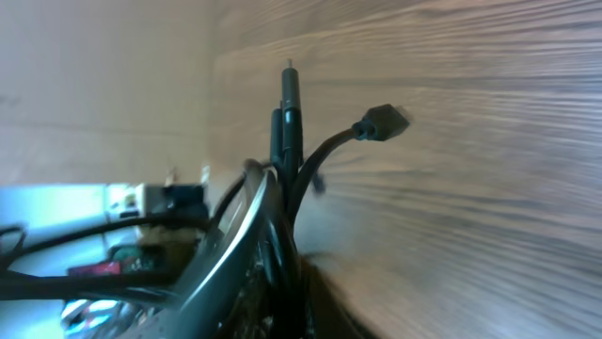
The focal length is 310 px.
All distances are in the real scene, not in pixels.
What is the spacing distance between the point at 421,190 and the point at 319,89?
0.720ft

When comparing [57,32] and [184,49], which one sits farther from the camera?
[184,49]

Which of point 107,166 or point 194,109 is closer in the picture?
point 107,166

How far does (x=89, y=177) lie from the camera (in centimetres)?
78.5

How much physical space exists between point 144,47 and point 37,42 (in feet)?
0.716

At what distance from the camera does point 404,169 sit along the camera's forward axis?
0.324m

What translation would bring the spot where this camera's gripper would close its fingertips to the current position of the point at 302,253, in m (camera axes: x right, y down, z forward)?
(0.007, 0.103, 0.395)

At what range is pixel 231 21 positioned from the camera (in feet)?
2.477

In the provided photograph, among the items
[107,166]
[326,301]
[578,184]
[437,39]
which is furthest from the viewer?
[107,166]

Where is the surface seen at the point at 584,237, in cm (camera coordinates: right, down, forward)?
(19.2, 4.7, 20.3)

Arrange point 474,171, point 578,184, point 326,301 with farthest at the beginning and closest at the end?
point 474,171 > point 578,184 > point 326,301

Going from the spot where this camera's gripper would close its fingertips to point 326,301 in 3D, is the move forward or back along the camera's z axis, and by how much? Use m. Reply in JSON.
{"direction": "back", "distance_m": 0.025}

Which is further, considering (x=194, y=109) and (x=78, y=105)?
(x=194, y=109)

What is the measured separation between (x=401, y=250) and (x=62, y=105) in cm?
81.9

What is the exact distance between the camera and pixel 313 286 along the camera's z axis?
78 mm

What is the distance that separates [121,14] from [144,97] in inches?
8.02

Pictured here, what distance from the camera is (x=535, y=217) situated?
226 mm

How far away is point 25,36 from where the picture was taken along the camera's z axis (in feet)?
2.193

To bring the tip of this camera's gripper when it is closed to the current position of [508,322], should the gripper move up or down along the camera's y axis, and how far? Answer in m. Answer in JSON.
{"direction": "down", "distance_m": 0.088}

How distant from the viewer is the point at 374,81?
35.9 centimetres

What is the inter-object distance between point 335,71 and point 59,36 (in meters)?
0.685

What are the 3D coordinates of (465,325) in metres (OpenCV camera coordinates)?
(0.148, 0.140, 0.269)

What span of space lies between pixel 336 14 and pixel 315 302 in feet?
1.403

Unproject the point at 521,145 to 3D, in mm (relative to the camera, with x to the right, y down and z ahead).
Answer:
(172, -17, 233)

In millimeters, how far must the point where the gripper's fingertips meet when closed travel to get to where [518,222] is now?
221

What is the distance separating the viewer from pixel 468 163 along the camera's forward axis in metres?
0.268

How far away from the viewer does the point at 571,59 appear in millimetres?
208
